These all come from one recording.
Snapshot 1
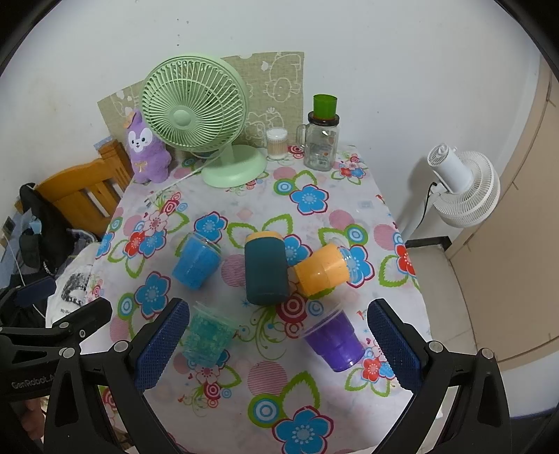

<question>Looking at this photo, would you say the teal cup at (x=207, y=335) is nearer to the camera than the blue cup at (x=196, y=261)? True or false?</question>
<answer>true</answer>
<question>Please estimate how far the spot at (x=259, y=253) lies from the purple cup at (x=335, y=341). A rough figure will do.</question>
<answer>0.17 m</answer>
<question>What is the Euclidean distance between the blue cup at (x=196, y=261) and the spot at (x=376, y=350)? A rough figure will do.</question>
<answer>Close to 0.32 m.</answer>
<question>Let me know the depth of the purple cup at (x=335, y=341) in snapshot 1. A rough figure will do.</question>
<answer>0.24 m, roughly.</answer>
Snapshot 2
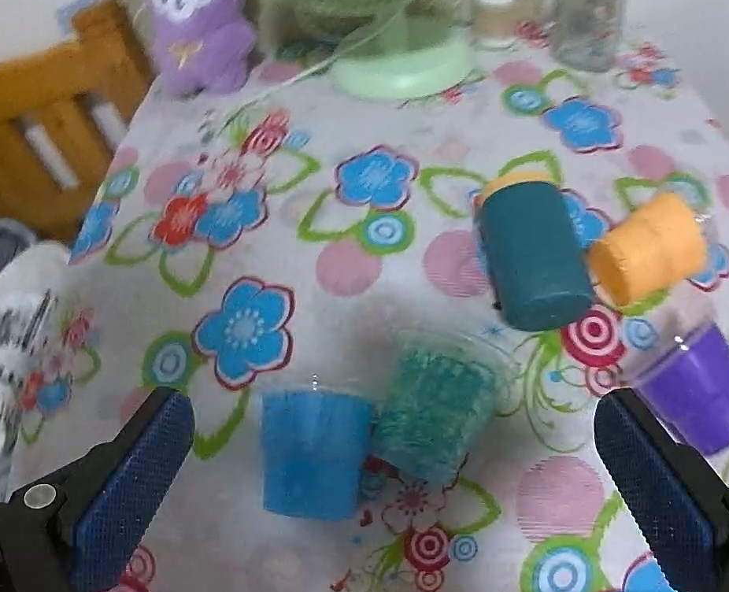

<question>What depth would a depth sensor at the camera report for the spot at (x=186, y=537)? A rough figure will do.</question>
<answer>Maybe 0.29 m.</answer>
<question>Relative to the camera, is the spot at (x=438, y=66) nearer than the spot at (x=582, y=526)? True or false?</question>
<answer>false</answer>
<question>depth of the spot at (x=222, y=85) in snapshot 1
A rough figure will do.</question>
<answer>I'd say 0.27 m.</answer>
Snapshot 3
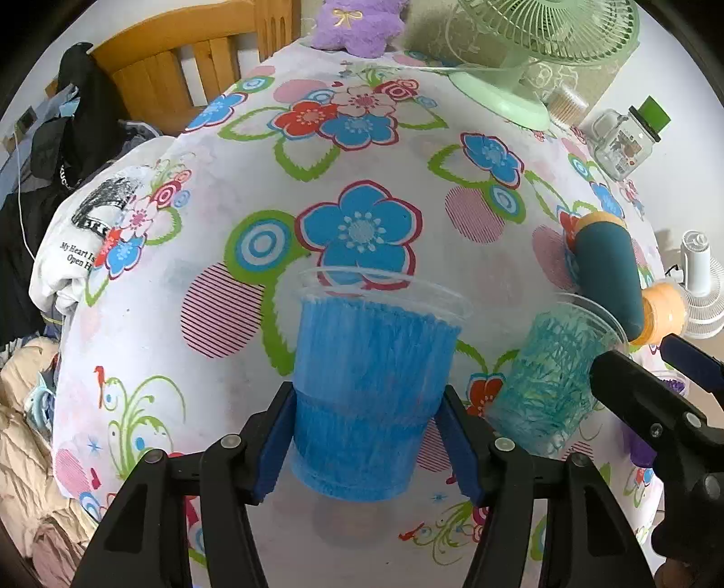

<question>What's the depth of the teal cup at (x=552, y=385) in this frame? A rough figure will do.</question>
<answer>The depth is 0.11 m.</answer>
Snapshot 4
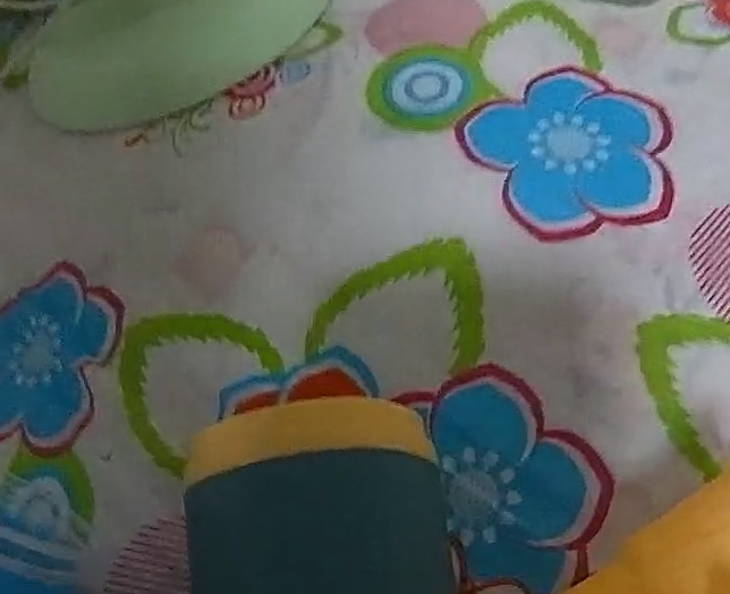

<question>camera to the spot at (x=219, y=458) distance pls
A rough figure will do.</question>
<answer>It's roughly 0.16 m from the lens.</answer>
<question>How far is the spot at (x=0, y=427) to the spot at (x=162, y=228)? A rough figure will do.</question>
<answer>My estimate is 0.10 m.</answer>
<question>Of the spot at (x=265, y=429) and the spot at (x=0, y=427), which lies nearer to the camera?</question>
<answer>That would be the spot at (x=265, y=429).</answer>
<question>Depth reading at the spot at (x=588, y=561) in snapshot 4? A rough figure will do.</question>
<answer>It's roughly 0.18 m from the lens.</answer>
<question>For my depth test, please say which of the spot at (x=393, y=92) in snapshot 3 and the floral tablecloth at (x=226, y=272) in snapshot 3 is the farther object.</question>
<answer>The spot at (x=393, y=92) in snapshot 3, by depth.</answer>
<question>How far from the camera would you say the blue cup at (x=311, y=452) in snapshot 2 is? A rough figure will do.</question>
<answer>Around 0.25 m.</answer>
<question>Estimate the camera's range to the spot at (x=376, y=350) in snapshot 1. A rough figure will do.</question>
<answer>0.27 m or so.</answer>
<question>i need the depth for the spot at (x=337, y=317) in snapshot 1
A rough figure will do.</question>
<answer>0.25 m.</answer>
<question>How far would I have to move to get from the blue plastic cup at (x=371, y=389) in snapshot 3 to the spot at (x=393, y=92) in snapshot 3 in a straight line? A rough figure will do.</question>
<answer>Roughly 0.33 m in a straight line.</answer>
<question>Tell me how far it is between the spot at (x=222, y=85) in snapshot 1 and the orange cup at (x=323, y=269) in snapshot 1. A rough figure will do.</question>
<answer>roughly 0.33 m</answer>
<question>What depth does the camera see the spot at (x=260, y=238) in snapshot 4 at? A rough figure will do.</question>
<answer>That's 0.26 m.</answer>
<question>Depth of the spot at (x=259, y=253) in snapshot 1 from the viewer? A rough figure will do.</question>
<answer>I'd say 0.33 m.</answer>
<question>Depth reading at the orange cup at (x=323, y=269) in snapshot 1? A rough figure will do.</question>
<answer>0.30 m from the camera.</answer>
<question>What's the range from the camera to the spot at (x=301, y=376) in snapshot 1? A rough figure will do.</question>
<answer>It's about 0.26 m away.</answer>
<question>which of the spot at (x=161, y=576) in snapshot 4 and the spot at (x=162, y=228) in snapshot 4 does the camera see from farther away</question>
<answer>The spot at (x=162, y=228) in snapshot 4 is the farther one.</answer>
